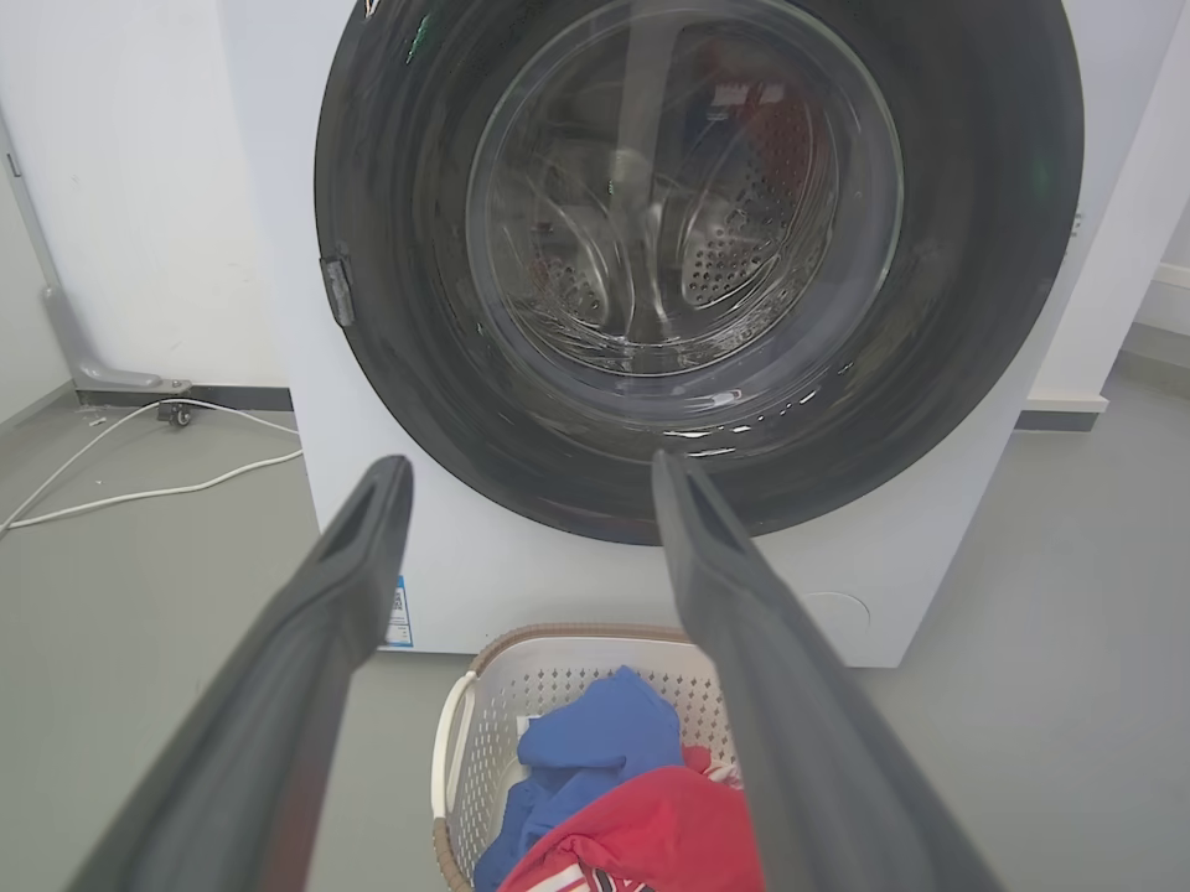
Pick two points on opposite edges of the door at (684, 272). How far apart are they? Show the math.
Actual span ~ 48.8 cm
Edges: (321, 272), (1056, 272)
Apparent span = 1056 - 321 = 735 px
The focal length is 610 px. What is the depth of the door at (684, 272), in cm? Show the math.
Distance = focal length * actual span / apparent span = 610 * 48.8 / 735 = 40.5 cm
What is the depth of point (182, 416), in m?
1.137
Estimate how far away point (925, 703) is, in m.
0.652
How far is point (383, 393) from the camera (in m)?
0.462
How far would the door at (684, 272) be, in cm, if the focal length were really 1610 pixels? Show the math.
Distance = focal length * actual span / apparent span = 1610 * 48.8 / 735 = 106.9 cm
